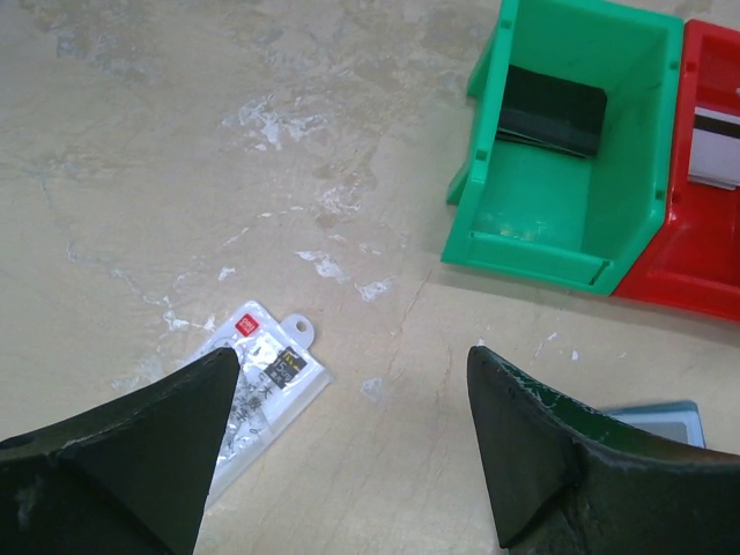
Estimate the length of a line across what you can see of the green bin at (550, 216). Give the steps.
True span: about 12.2 cm
Edge pixels: (474, 123), (668, 160)
Apparent span = sqrt((668 - 474)^2 + (160 - 123)^2) = 197 px
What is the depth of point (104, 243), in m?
0.320
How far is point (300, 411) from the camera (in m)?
0.311
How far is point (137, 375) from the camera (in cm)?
30.8
